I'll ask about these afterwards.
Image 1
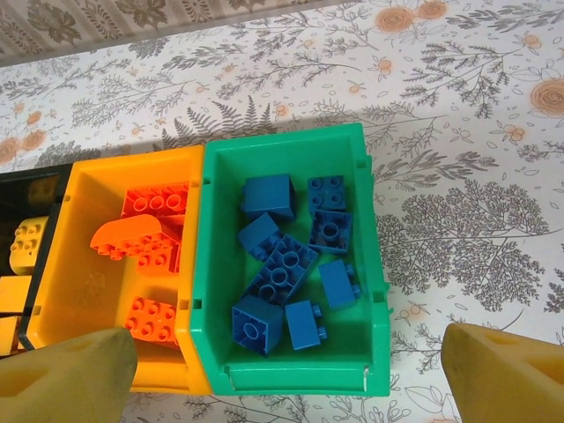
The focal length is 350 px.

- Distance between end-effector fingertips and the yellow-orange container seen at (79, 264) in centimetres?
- 24 cm
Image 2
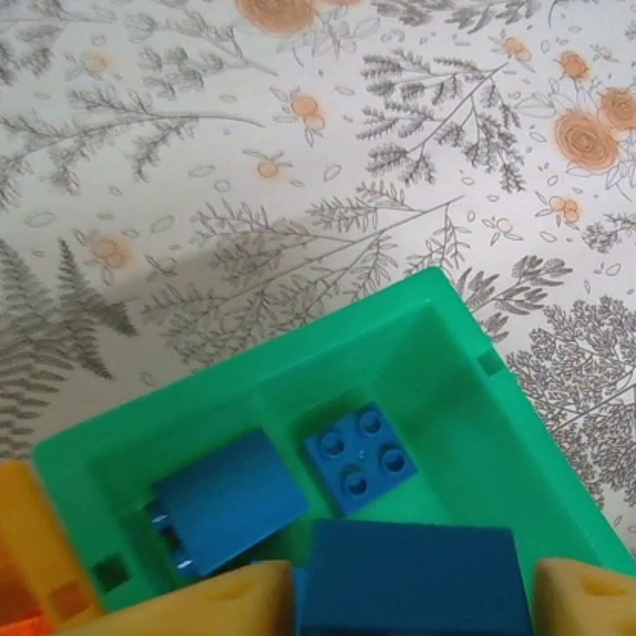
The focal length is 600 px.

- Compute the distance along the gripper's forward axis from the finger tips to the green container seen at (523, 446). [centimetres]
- 8 cm
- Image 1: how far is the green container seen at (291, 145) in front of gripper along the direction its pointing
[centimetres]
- 18 cm
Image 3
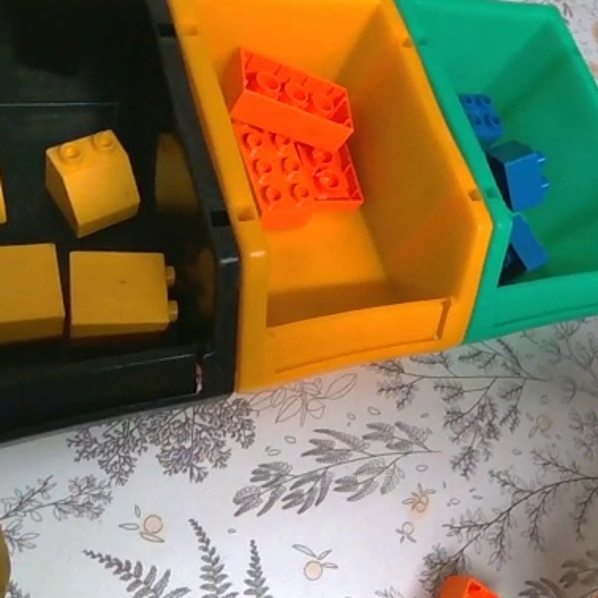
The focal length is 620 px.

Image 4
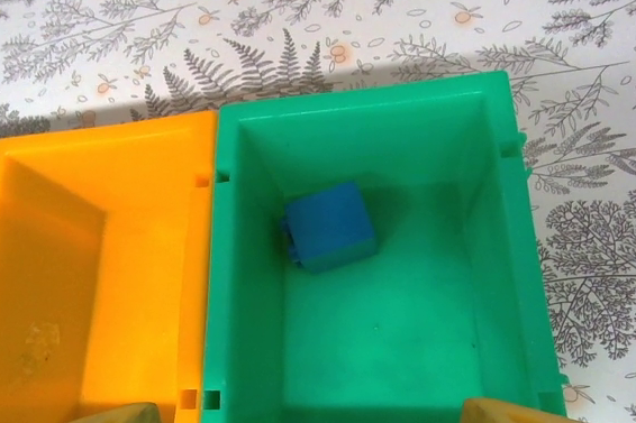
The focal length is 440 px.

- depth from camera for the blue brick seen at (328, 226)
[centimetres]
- 21 cm
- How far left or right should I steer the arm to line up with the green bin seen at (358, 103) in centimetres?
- right: 2 cm
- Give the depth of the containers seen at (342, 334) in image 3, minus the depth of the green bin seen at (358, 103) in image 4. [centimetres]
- 9 cm
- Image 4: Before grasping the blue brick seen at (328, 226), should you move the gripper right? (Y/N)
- Y
